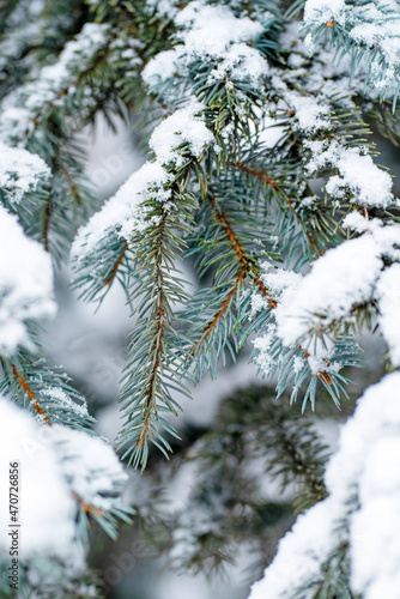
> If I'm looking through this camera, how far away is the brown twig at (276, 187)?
Roughly 10.6 in
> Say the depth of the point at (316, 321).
Roughly 7.9 in
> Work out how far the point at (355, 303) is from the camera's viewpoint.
Roughly 8.0 in
